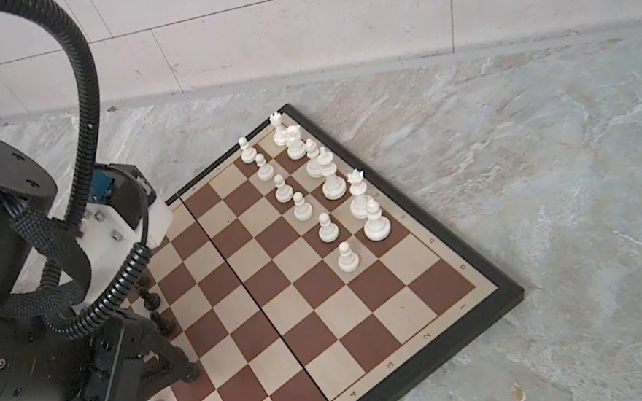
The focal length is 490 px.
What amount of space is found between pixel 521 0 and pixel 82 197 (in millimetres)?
431

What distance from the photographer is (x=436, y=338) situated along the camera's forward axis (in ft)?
1.125

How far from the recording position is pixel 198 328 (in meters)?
0.393

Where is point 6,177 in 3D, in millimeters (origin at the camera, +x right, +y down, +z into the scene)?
(-131, -10, 188)

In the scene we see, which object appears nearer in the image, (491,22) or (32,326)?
(32,326)

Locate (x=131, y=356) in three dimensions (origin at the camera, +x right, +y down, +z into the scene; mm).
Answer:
(-107, 82, 254)

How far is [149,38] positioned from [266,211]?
0.306 m

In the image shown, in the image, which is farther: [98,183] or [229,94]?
[229,94]

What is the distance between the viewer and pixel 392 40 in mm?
568

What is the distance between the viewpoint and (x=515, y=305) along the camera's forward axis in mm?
358

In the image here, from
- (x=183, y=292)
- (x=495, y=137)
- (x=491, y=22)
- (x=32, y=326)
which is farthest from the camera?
(x=491, y=22)

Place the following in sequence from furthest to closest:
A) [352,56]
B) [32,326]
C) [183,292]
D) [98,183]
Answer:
[352,56] → [183,292] → [98,183] → [32,326]

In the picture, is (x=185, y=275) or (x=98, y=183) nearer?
(x=98, y=183)

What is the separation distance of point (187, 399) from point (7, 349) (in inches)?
6.70

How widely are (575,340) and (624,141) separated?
16.0cm

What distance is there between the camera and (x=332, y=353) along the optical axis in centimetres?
35.2

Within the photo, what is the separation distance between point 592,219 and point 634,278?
0.050 meters

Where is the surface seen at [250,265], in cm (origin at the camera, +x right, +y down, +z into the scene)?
(-6.4, 5.4, 41.9)

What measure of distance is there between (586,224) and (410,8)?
0.265 m

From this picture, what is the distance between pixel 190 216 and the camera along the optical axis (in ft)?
1.559

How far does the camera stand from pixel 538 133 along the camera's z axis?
448 mm

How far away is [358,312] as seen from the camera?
1.206 feet

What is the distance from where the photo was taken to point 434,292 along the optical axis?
365 mm
